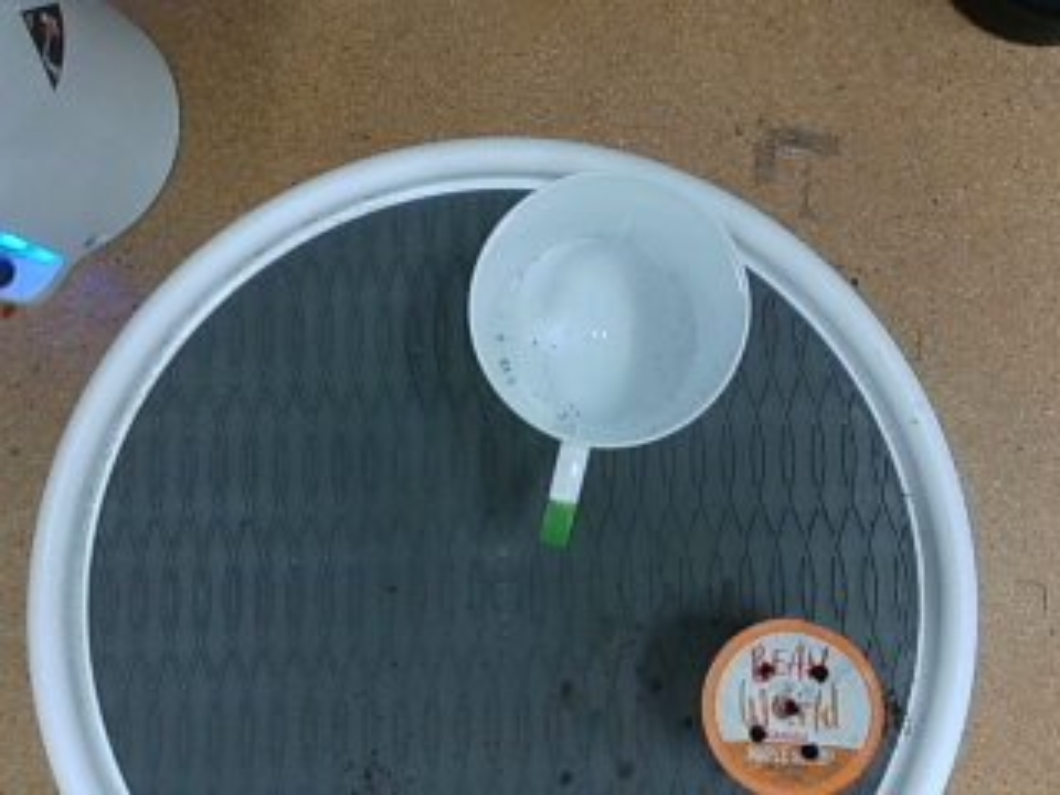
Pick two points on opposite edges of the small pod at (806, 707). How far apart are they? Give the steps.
Real span ≈ 5.0 cm
Edges: (703, 707), (882, 707)
Apparent span = 882 - 703 = 179 px
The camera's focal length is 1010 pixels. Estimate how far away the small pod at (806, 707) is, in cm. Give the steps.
Depth = focal length · real span / apparent span = 1010 · 5.0 / 179 = 28.2 cm
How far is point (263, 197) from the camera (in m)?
0.527
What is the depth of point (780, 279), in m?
0.340
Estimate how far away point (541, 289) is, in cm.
33.1
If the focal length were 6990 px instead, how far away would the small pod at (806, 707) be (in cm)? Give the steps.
Depth = focal length · real span / apparent span = 6990 · 5.0 / 179 = 195.3 cm
